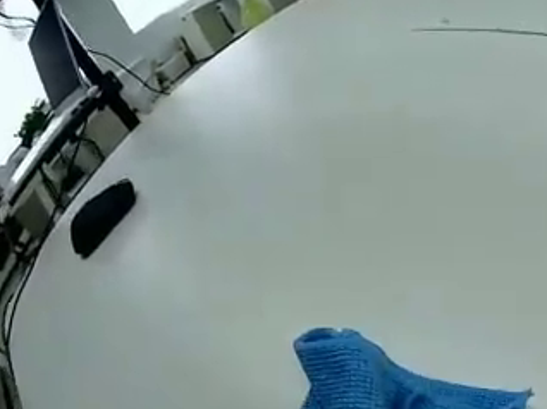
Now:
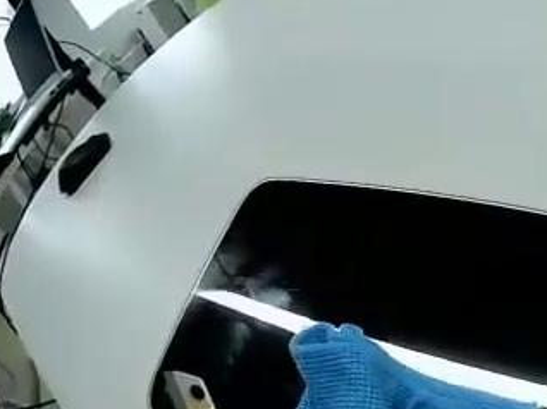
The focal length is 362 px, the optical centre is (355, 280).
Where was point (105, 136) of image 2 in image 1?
[128, 186]
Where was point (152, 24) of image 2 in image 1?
[196, 33]
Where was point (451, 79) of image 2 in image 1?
out of view
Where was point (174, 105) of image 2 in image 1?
[215, 163]
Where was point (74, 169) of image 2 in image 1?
[90, 227]
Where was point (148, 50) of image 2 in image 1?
[191, 60]
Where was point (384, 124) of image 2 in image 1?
[545, 298]
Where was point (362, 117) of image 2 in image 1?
[510, 275]
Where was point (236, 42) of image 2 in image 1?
[295, 80]
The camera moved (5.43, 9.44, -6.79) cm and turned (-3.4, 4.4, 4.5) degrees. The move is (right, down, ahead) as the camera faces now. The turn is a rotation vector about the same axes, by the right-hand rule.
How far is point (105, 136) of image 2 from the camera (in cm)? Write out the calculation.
Match in image 1: (128, 186)
Lens distortion: too large to triangulate
Estimated depth: about 37.7 cm
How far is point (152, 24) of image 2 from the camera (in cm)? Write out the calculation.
Match in image 1: (196, 33)
Lens distortion: too large to triangulate
Estimated depth: about 294.4 cm
